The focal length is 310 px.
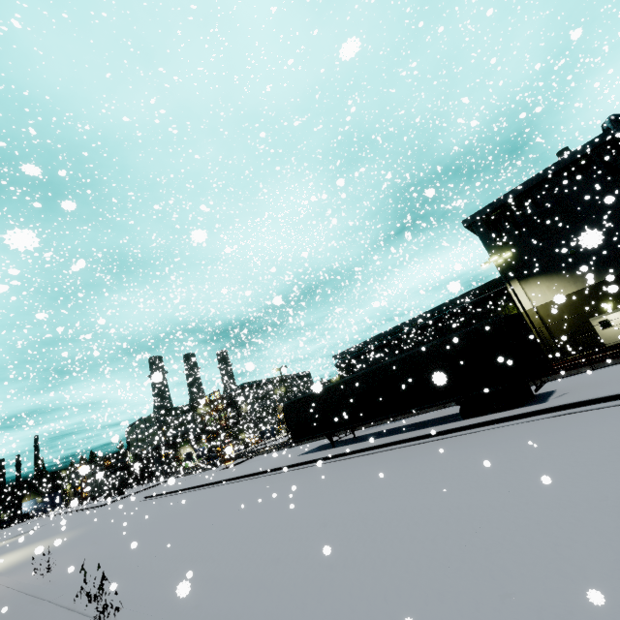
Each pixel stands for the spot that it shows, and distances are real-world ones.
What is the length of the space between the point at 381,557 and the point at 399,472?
5197mm

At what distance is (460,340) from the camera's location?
1396 centimetres

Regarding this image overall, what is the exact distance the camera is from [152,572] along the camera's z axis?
337 inches

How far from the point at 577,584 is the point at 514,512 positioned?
6.71ft

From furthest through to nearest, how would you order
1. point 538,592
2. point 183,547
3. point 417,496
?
1. point 183,547
2. point 417,496
3. point 538,592

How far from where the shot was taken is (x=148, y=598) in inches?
271

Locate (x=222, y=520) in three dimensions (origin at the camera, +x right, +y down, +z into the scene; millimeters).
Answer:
(-3297, 7923, 11656)

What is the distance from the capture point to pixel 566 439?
7965 mm

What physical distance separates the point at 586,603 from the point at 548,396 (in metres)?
11.9

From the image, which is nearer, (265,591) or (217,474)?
(265,591)

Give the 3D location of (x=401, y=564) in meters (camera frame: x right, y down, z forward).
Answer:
(1.45, 4.03, 4.91)

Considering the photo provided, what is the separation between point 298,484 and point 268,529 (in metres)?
4.83

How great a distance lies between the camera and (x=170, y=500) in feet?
76.5

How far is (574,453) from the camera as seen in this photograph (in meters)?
6.87

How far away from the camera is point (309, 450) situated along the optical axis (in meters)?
22.1

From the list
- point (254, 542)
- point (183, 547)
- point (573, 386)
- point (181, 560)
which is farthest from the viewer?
point (573, 386)

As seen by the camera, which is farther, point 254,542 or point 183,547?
point 183,547

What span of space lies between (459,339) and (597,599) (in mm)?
12022

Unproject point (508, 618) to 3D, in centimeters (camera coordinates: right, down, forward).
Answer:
(208, 324, 326)

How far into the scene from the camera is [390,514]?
6.95m

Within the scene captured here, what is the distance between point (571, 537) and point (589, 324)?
29753 millimetres

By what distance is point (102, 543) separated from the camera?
15148 millimetres

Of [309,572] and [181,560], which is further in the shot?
[181,560]
